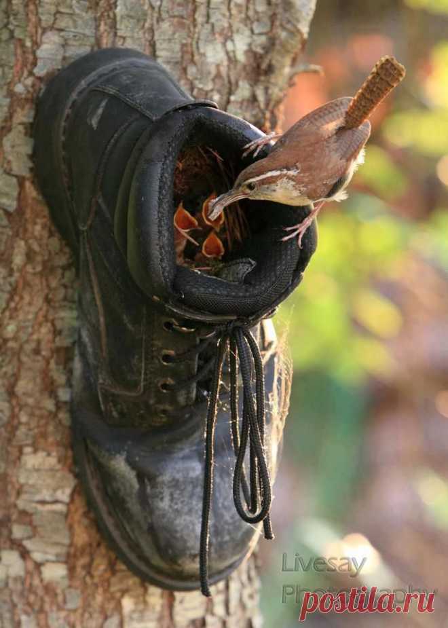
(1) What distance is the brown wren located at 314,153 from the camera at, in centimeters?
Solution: The brown wren located at 314,153 sits about 76.6cm away.
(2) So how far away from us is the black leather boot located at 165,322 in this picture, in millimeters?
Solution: The black leather boot located at 165,322 sits about 691mm away.
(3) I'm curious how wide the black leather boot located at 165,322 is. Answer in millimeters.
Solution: About 112mm, judging by the image.
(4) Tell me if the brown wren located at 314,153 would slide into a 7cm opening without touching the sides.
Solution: Yep
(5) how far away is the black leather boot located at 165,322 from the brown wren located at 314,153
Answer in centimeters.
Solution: About 14.2cm apart.
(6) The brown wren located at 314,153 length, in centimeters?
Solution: I'd guess 12.9cm.
